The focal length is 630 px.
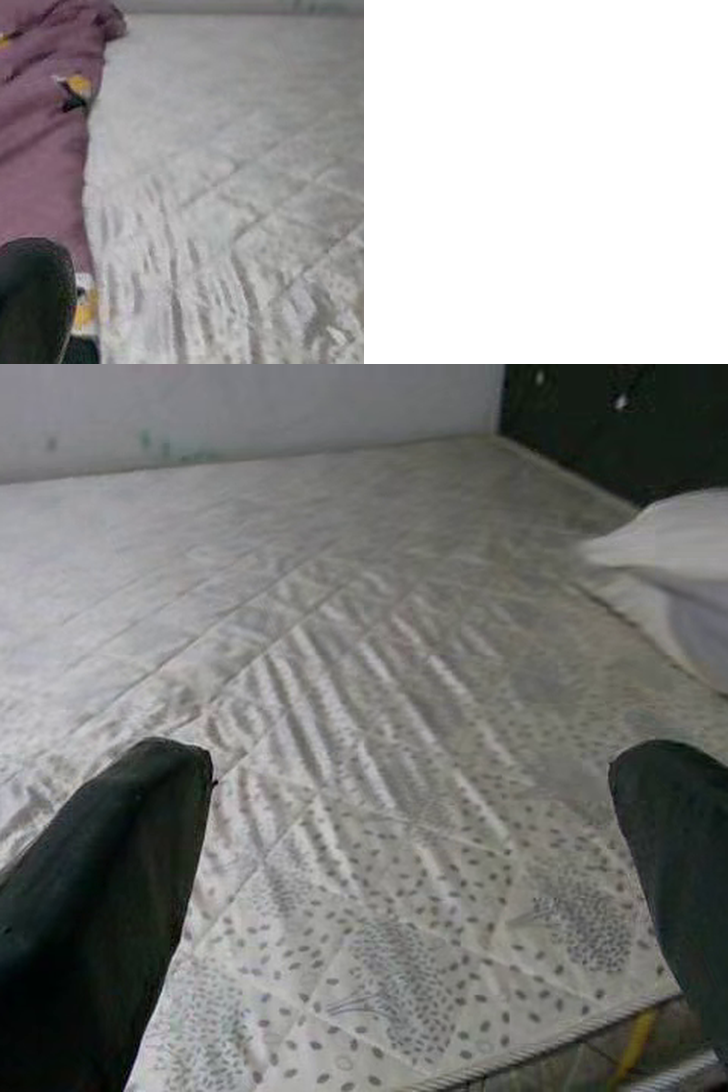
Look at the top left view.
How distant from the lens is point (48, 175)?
80.9 centimetres

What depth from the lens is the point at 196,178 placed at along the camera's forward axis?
33.39 inches

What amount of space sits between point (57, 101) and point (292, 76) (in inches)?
17.08

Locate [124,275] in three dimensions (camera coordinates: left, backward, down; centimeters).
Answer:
(6.2, -68.1, 10.2)

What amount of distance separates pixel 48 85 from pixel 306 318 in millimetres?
562

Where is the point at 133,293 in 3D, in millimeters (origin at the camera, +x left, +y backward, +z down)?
(50, -657, 118)

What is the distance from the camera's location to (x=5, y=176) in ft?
2.633

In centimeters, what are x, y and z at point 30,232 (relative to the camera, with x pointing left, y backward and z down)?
(16.5, -70.2, 5.6)

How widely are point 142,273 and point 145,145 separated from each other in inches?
11.08

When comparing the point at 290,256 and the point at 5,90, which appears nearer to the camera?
the point at 290,256

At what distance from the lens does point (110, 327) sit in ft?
2.018

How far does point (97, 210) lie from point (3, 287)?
709 mm

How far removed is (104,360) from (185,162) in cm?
36.8

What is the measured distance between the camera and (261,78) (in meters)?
1.143

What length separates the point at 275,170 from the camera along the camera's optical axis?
0.870 m

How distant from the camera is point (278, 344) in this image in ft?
1.951

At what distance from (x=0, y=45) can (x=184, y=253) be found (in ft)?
2.038

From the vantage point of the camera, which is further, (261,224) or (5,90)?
(5,90)

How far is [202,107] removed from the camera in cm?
103.5

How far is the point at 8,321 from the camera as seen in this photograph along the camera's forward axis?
76 mm
